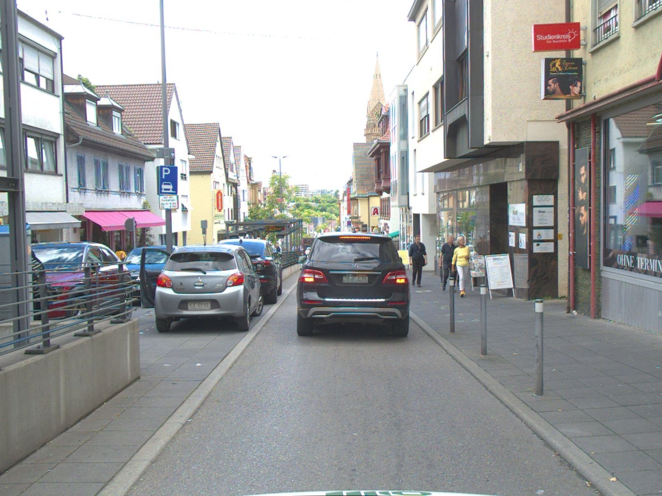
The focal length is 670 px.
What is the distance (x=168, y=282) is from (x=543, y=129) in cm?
965

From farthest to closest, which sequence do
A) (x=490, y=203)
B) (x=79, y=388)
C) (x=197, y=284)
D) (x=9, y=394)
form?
(x=490, y=203), (x=197, y=284), (x=79, y=388), (x=9, y=394)

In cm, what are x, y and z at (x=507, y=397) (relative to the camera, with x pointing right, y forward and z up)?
(179, 676, -145)

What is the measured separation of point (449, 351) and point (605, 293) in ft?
12.3

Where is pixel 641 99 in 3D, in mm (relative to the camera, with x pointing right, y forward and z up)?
(4695, 10006, 2140)

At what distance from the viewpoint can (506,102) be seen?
15.9 meters

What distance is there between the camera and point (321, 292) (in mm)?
10522

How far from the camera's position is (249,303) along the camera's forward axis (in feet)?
38.4

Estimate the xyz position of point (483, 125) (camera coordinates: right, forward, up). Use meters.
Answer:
(3.82, 16.70, 2.95)

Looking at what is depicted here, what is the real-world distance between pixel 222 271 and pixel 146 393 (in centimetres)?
481

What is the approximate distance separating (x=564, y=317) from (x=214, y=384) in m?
7.48

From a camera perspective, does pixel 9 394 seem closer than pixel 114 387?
Yes

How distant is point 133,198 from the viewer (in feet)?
135

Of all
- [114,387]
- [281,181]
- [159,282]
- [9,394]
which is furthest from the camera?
[281,181]

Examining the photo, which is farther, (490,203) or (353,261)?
(490,203)

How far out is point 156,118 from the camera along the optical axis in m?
48.5

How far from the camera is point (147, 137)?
47.1 meters

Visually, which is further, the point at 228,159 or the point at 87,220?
the point at 228,159

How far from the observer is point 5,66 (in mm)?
6132

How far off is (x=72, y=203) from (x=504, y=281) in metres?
22.4

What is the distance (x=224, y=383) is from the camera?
7.43m

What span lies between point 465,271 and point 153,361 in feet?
38.3

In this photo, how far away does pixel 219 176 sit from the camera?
72.1 m
